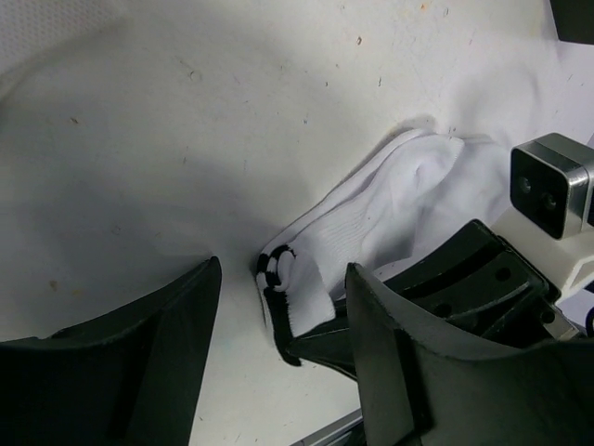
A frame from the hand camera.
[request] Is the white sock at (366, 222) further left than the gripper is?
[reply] Nope
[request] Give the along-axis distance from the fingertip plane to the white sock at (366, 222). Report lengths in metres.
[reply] ~0.054 m
